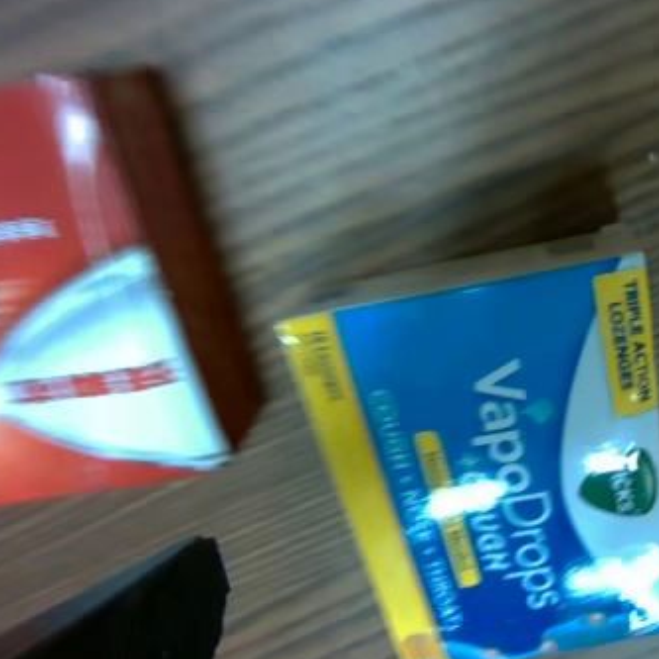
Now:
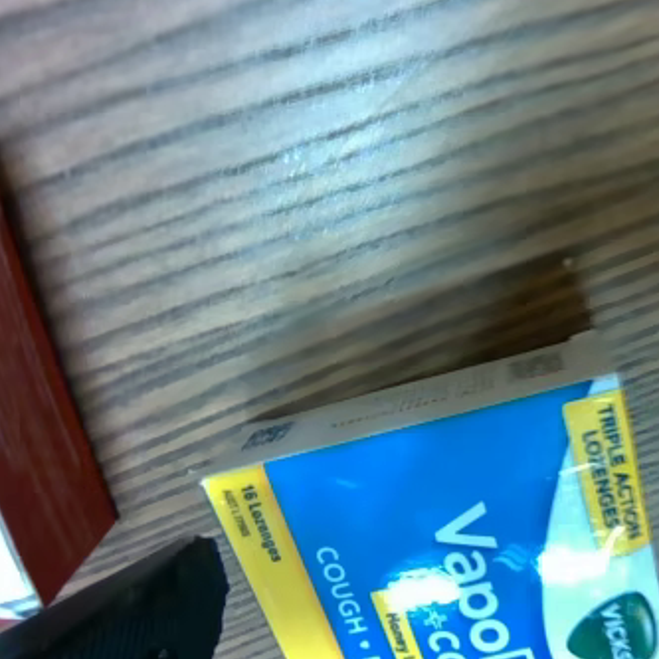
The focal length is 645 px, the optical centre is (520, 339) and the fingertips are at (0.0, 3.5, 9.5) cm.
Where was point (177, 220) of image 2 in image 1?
[313, 133]
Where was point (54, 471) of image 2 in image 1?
[223, 354]
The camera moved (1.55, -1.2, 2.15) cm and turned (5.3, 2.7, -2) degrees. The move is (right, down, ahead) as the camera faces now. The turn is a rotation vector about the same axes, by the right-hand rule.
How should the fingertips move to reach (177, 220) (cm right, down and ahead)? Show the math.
Match in image 1: (313, 133)
Lens distortion: small
With the camera's turn undone = (313, 133) rotated by (-5.3, -2.7, 2) degrees = (291, 187)
Shift in x = 291 − 177 = 114 px
Pixels from centre = 291 − 520 = -229 px
Depth = (focal length × move right − pixels from centre × move ahead) / shift = (645 × 1.55 − (-229) × 2.15) / 114 = (999.75 − (-492.35)) / 114 = 1492.1 / 114 = 13.1 cm
Right of the camera = (x − centre x) × depth / focal length = (177 − 520) × 13.1 / 645 = -7.0 cm
Down from the camera = (y − centre y) × depth / focal length = (220 − 339) × 13.1 / 645 = -2.4 cm
Offset = (right, down, depth) − fingertips = (-7.0, -2.4, 13.1) − (0.0, 3.5, 9.5) = (-7.0, -5.9, 3.6) cm
Between the fingers? no
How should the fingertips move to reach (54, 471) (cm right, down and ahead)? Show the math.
Match in image 1: (223, 354)
Lens distortion: small
With the camera's turn undone = (223, 354) rotated by (-5.3, -2.7, 2) degrees = (182, 404)
Shift in x = 182 − 54 = 128 px
Pixels from centre = 182 − 520 = -338 px
Depth = (focal length × move right − pixels from centre × move ahead) / shift = (645 × 1.55 − (-338) × 2.15) / 128 = (999.75 − (-726.7)) / 128 = 1726.45 / 128 = 13.5 cm
Right of the camera ≈ -9.9 cm
Down from the camera ≈ 2.8 cm
Offset = (right, down, depth) − fingertips = (-9.9, 2.8, 13.5) − (0.0, 3.5, 9.5) = (-9.9, -0.7, 4.0) cm
Between the fingers? no
